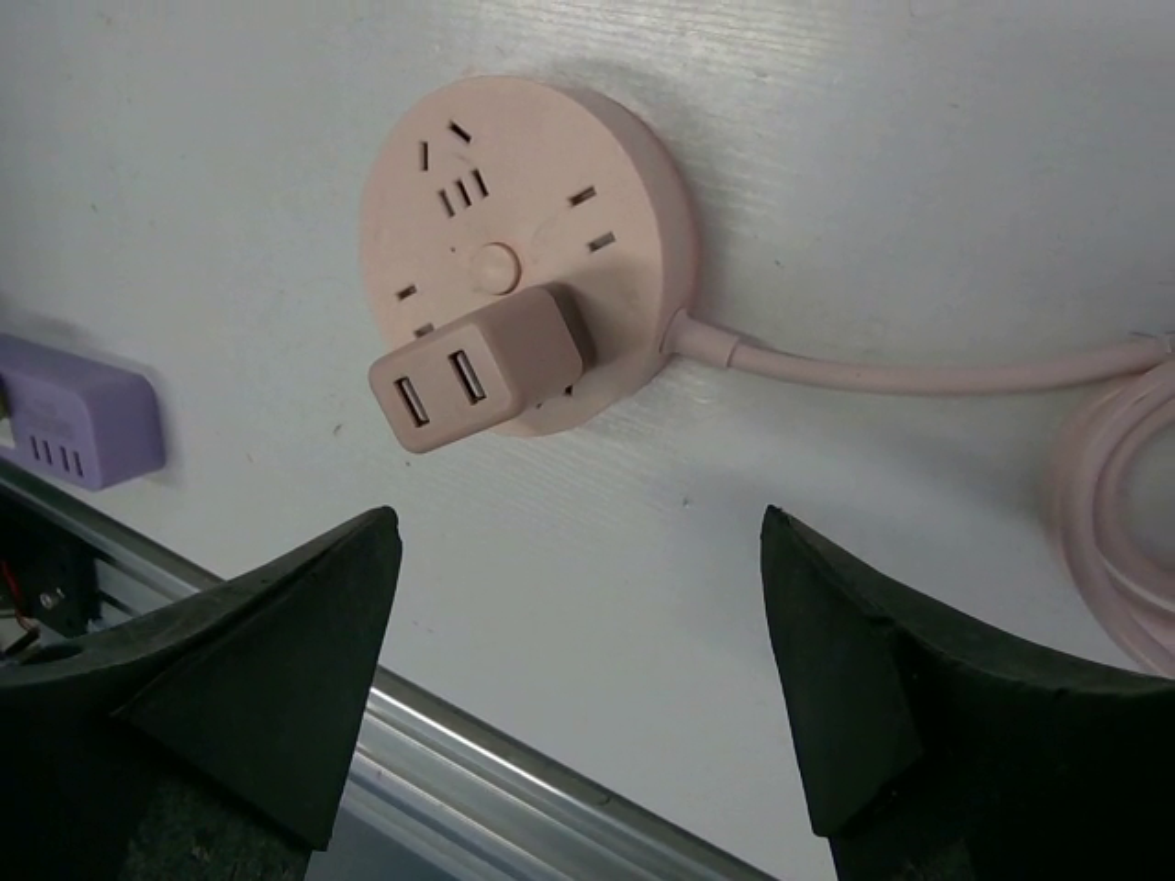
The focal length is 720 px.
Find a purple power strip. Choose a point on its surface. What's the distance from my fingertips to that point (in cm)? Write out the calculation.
Where the fingertips would meet: pixel (575, 526), depth ≈ 14.9 cm
Purple power strip: pixel (87, 430), depth ≈ 31.1 cm
Forward = object depth - fingertip depth = 31.1 - 14.9 = 16.2 cm
Right of the fingertips ≈ -21.9 cm
Down from the fingertips ≈ -2.1 cm
Straight-line distance = √(forward² + right² + down²) = √(16.2² + (-21.9)² + (-2.1)²) = 27.3 cm
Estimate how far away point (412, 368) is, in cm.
16.8
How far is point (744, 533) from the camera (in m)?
0.229
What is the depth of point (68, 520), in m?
0.397
